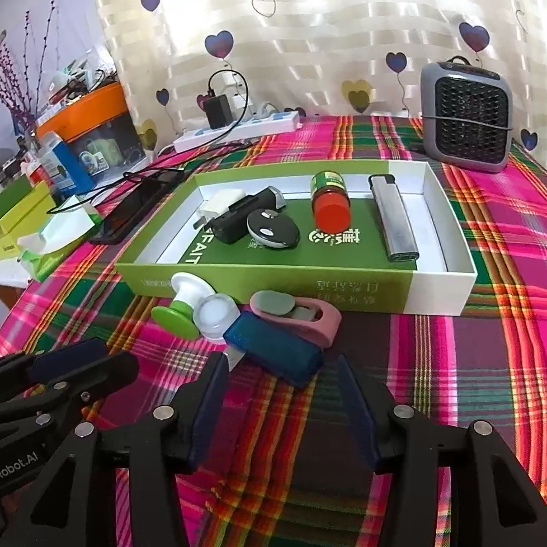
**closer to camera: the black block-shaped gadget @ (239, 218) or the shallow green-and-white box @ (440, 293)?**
The shallow green-and-white box.

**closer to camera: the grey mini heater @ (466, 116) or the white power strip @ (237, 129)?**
The grey mini heater.

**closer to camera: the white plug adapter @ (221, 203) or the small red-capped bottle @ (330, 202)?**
The small red-capped bottle.

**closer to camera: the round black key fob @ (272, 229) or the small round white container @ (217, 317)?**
The small round white container.

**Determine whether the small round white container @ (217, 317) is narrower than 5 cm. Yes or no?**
Yes.

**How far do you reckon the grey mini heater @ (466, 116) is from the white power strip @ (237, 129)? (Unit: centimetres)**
38.4 cm.

